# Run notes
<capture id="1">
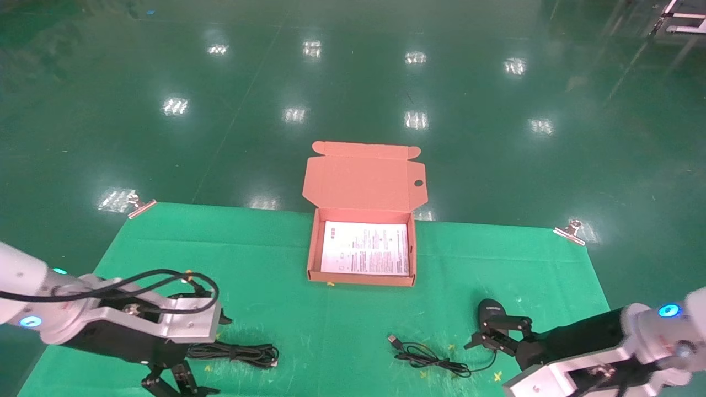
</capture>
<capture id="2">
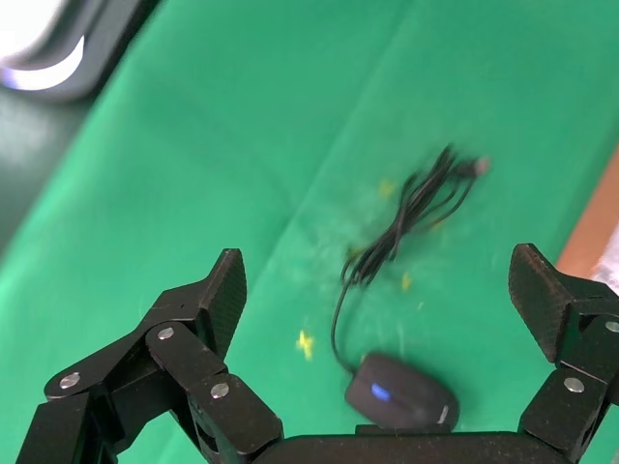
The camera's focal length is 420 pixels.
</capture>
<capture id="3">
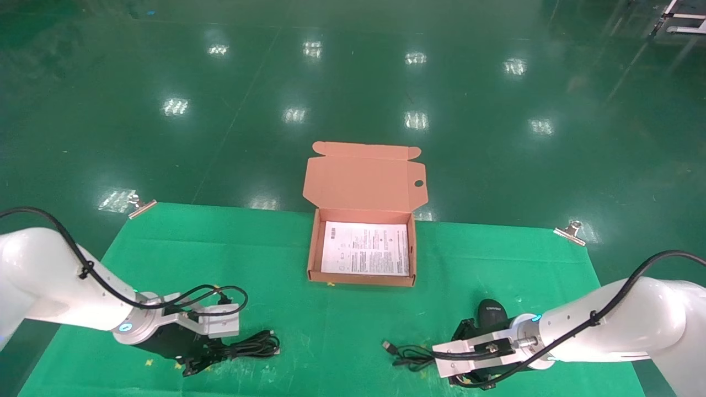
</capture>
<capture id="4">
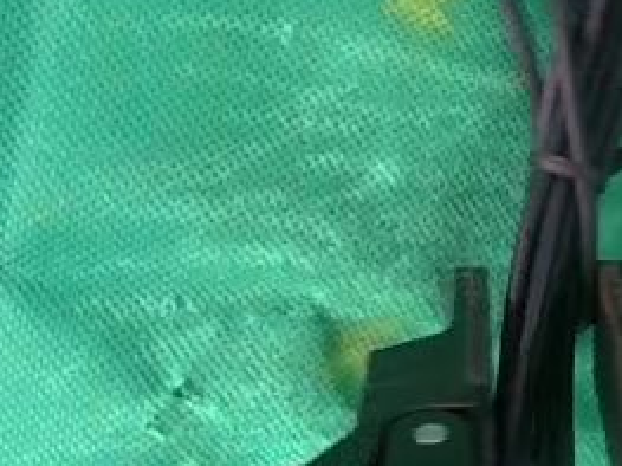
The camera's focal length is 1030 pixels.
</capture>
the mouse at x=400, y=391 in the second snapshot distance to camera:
365 millimetres.
